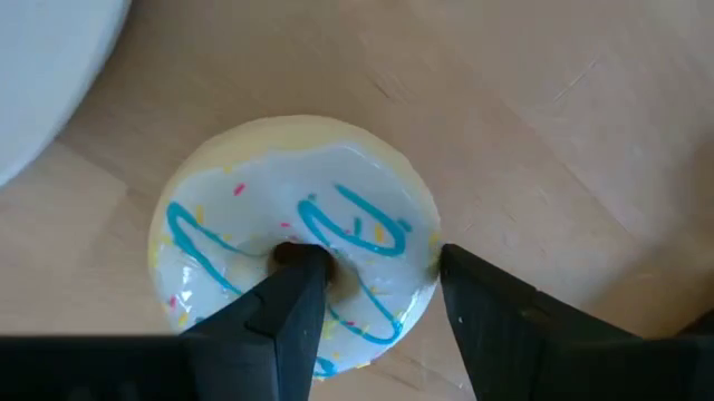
Query: Say the move that gets the fingers lined up with the icing at (x=328, y=194).
Result: left by 0.018 meters / up by 0.024 meters
Query: At what distance from the camera does the icing at (x=328, y=194) appear?
Result: 0.092 meters
